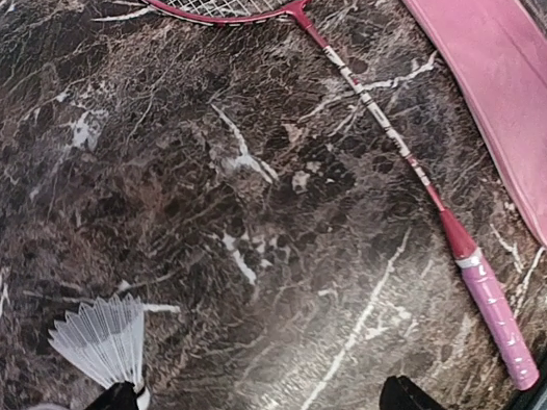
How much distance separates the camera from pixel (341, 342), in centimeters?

25.4 cm

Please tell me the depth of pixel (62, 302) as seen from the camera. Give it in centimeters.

21.2 cm

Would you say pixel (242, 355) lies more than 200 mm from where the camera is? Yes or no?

yes

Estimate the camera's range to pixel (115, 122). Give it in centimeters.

23.0 cm

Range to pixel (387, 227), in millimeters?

268 mm

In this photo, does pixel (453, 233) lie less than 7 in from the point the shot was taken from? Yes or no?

no

